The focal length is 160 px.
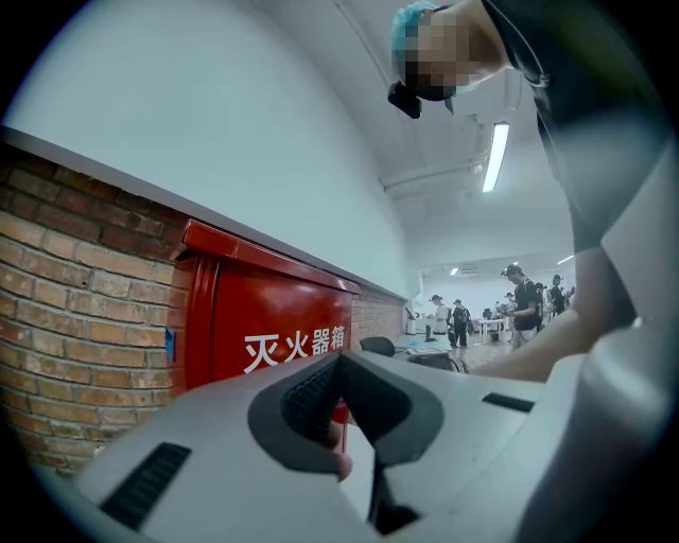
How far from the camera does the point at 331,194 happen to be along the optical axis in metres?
0.820

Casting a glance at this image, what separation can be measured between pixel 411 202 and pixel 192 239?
9.587ft

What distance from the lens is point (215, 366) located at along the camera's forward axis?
0.381ft

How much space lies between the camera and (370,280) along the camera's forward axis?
120.8cm

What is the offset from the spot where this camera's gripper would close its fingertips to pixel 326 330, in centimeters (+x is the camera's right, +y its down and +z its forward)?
(-3.0, 5.0, 16.5)

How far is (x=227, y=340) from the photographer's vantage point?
132mm

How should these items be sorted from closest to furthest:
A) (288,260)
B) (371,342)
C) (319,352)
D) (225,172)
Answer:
(288,260)
(319,352)
(225,172)
(371,342)

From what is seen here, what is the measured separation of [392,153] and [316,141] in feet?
4.610

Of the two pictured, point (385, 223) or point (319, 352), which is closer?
point (319, 352)

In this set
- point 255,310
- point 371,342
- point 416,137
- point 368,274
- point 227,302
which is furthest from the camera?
point 416,137

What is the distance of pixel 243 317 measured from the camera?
15.1 centimetres

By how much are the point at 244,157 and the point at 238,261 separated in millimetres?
468

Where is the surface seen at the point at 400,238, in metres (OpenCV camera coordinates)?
(1.008, -0.561, 2.498)

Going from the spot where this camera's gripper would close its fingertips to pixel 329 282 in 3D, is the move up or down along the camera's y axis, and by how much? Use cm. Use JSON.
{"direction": "up", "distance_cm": 3.5}

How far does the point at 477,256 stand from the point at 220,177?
11.311 ft

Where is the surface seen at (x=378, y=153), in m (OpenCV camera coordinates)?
(0.482, -1.461, 1.671)

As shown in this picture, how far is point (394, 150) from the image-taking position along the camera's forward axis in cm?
159.8

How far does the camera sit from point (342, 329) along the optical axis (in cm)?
32.3

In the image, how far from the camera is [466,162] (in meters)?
1.304

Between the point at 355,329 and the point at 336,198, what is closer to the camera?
the point at 336,198

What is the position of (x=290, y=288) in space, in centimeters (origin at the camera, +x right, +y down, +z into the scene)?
(-6.6, 2.3, 21.2)

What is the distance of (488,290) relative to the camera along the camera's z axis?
305.6 cm

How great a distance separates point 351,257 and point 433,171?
5.250ft

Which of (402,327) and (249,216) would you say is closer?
(249,216)

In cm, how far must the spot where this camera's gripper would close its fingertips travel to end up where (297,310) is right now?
12.9

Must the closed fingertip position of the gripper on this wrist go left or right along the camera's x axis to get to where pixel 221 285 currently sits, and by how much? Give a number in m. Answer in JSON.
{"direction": "left", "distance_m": 0.121}

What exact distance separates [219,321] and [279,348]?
8.5 cm
